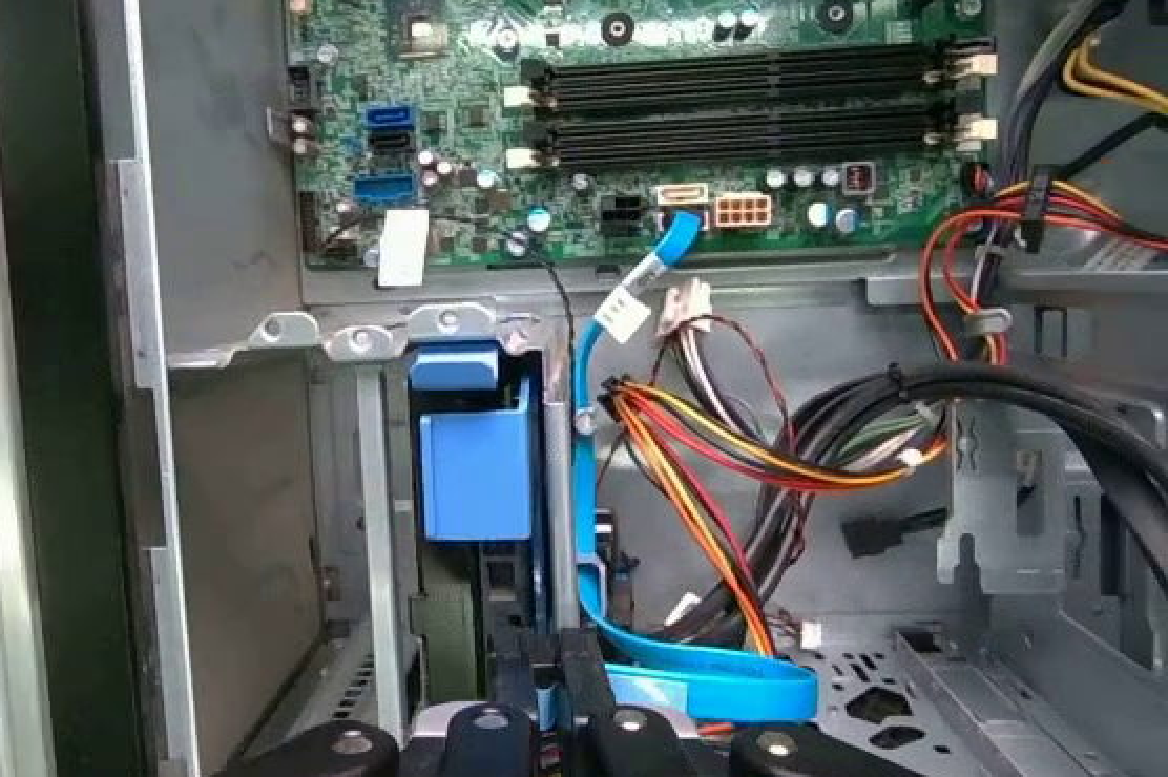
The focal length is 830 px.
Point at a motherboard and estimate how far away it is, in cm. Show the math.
Position in the image: (568, 36)
Edges: (291, 48), (987, 38)
Apparent size = sqrt((987 - 291)^2 + (48 - 38)^2) = 696 px
Actual size: about 24.0 cm
Depth = focal length * actual size / apparent size = 830 * 24.0 / 696 = 28.6 cm
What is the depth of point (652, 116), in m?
0.293
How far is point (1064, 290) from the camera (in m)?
0.244
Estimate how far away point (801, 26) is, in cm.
28.8
